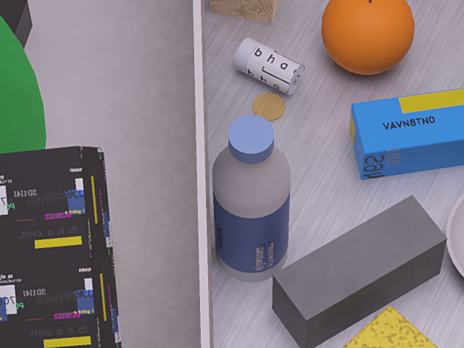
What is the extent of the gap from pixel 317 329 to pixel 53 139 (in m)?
0.263

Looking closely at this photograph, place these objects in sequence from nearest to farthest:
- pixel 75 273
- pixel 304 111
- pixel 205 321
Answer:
pixel 75 273
pixel 205 321
pixel 304 111

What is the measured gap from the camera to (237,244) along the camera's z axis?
113.1 centimetres

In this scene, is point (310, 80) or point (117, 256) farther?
point (310, 80)

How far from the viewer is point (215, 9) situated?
4.251ft

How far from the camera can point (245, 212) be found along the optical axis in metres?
1.088

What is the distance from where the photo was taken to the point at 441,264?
1.166 metres

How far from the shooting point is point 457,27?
1291mm

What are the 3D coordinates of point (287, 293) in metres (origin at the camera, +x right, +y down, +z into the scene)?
(0.038, 0.082, 1.111)

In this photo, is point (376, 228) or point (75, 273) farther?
point (376, 228)

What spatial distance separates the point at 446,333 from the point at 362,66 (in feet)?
0.716

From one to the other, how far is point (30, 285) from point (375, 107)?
0.421m

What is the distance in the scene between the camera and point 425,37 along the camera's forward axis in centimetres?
128.7

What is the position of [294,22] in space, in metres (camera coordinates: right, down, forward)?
(0.050, -0.122, 1.296)

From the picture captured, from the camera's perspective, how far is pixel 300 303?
1107mm

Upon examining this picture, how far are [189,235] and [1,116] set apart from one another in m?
0.192

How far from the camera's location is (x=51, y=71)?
1271mm
